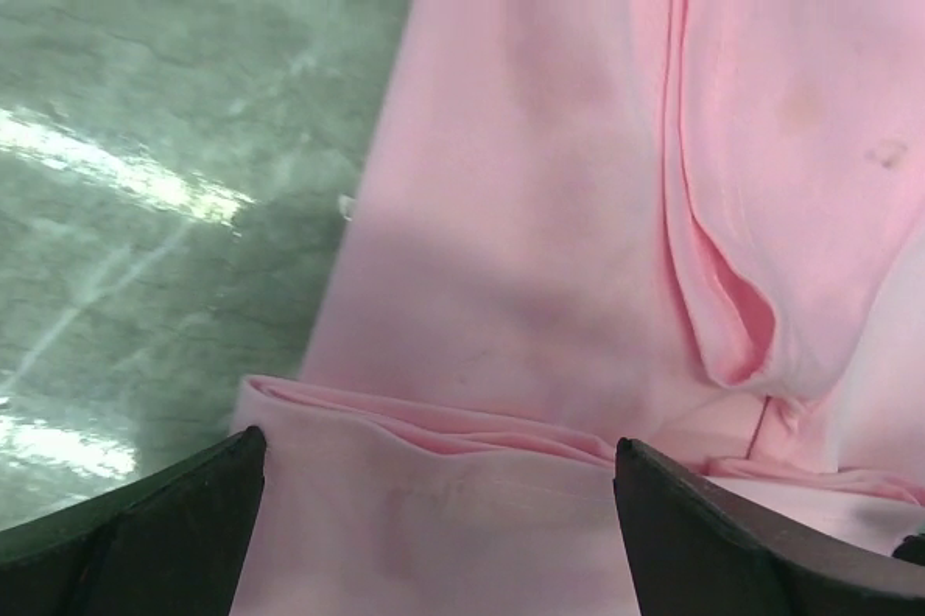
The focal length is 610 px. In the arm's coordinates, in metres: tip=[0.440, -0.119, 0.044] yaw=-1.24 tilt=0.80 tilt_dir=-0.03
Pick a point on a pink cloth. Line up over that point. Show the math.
Pink cloth: pixel (667, 221)
Going straight down, the gripper lands at: (413, 429)
Gap right in the image ≈ 0.079 m
Gap up in the image ≈ 0.060 m
Image right, in the arm's axes = (cos(yaw), sin(yaw)) = (cos(-1.24), sin(-1.24)) = (0.325, -0.946)
Image up, in the arm's axes = (-sin(yaw), cos(yaw)) = (0.946, 0.325)
Move = gap right × image right + gap up × image up = 0.079 × (0.325, -0.946) + 0.060 × (0.946, 0.325) = (0.082, -0.055) m
New position = tip + move = (0.440, -0.119) + (0.082, -0.055) = (0.522, -0.174) m
Length of the move = √(0.082² + (-0.055)²) = 0.099 m
Lined up already (within 0.02 m)? 0.099 ≥ 0.02, so no
